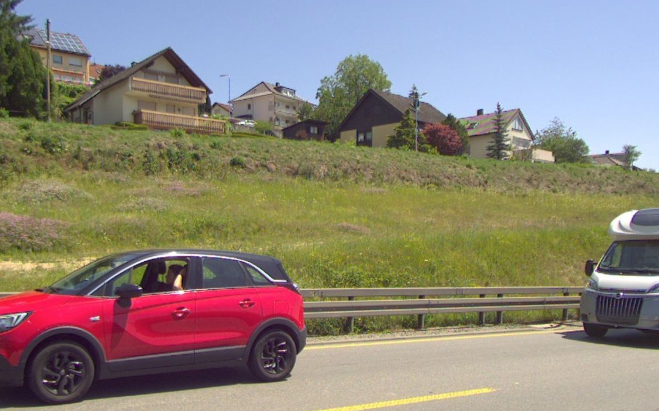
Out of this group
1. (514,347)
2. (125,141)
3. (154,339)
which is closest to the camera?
(154,339)

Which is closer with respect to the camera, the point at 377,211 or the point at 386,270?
the point at 386,270

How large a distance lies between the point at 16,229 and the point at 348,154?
104 feet

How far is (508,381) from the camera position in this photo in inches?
300

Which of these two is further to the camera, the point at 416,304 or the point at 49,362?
the point at 416,304

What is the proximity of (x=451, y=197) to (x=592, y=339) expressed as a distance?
98.8ft

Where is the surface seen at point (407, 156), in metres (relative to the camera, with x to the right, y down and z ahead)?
(6.20, -3.77, 51.30)

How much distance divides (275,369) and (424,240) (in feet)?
47.6

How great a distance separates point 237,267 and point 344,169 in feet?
124

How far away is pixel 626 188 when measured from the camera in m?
63.5

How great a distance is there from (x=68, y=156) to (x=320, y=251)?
22605 millimetres

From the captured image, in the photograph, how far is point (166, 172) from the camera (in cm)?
3338

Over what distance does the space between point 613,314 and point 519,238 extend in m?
11.9

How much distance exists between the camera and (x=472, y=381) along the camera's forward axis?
24.7 feet

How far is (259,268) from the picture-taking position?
8.98 meters

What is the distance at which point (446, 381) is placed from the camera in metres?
7.49

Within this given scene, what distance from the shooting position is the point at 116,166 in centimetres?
3361

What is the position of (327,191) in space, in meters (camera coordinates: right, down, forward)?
(-0.19, -0.76, 36.75)

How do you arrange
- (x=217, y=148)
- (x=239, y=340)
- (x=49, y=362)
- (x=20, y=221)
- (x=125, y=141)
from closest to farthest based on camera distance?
(x=49, y=362) < (x=239, y=340) < (x=20, y=221) < (x=125, y=141) < (x=217, y=148)

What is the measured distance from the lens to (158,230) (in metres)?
22.1

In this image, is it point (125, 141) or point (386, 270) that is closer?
point (386, 270)

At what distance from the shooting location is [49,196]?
26.6m

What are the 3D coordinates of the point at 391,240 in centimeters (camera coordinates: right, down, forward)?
(199, 114, 2028)
